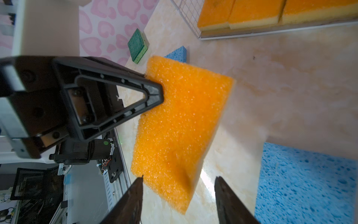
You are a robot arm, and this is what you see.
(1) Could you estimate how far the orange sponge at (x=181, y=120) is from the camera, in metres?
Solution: 0.098 metres
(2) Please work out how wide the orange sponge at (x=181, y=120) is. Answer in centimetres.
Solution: 6.5 centimetres
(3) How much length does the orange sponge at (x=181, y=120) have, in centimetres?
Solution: 11.1 centimetres
